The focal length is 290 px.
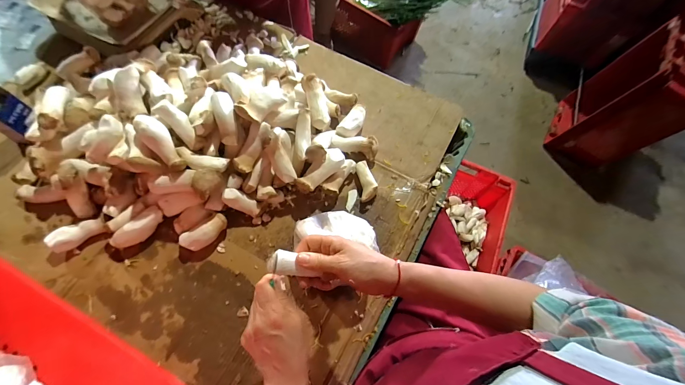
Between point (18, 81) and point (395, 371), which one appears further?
point (18, 81)

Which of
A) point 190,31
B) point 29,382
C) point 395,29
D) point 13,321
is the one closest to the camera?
point 29,382

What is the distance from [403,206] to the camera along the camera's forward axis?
0.619m

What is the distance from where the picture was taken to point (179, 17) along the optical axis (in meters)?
0.754

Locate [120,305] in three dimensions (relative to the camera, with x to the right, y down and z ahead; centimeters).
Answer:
(-39.8, 20.3, 52.1)

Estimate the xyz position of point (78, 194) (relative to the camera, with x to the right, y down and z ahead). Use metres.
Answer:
(-0.486, 0.003, 0.536)

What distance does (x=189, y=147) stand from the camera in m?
0.533

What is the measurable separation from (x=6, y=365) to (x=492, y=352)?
0.647 metres

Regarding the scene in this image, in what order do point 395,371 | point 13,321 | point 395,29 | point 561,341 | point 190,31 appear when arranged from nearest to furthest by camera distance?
point 561,341 < point 395,371 < point 13,321 < point 190,31 < point 395,29

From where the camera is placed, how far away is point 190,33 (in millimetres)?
772

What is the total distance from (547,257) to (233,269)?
163.6cm

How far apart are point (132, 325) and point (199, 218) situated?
212 mm

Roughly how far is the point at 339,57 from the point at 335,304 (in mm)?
619

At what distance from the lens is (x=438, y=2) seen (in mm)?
1546

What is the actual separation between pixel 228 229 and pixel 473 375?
1.605ft

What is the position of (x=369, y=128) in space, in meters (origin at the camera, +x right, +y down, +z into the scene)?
(0.066, -0.157, 0.715)

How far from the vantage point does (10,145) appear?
63.9 cm

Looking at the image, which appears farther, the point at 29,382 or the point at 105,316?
the point at 105,316

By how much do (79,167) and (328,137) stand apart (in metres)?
0.459

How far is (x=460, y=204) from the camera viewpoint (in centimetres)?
130.6

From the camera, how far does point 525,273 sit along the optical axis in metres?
1.125

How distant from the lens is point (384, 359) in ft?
1.452

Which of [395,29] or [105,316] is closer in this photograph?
[105,316]
